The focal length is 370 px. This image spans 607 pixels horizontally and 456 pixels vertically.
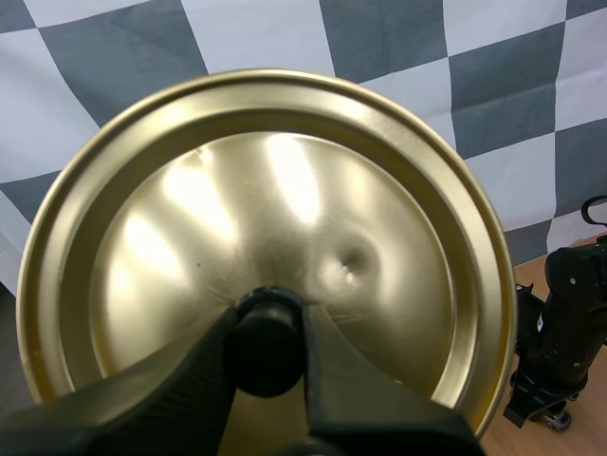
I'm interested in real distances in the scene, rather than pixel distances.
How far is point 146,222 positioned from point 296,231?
60mm

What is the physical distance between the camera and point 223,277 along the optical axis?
0.146 metres

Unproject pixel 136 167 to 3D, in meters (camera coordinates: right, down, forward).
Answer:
(-0.069, -0.024, 0.145)

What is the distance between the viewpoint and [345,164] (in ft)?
0.486

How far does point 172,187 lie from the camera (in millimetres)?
148

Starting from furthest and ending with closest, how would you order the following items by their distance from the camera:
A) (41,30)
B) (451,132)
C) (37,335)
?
1. (451,132)
2. (41,30)
3. (37,335)

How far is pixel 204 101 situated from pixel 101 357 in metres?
0.111

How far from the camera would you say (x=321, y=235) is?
147 mm

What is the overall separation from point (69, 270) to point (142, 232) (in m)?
0.031

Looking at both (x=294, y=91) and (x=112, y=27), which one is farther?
(x=112, y=27)

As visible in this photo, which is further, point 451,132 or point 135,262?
point 451,132

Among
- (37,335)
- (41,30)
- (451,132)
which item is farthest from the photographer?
(451,132)

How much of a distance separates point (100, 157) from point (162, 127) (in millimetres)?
27

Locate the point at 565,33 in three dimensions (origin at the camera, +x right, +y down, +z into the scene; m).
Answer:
(0.344, -0.260, 0.492)

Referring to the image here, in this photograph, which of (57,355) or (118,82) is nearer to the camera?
(57,355)

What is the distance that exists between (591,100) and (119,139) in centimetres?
65.2

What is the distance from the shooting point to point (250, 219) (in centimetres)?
14.7

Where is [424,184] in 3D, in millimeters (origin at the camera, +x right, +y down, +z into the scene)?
(45, -17, 145)

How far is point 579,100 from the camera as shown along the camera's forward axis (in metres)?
0.541

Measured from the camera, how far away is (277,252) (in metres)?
0.147

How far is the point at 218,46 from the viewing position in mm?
444

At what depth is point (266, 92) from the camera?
14.2 centimetres

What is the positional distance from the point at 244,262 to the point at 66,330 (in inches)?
2.95
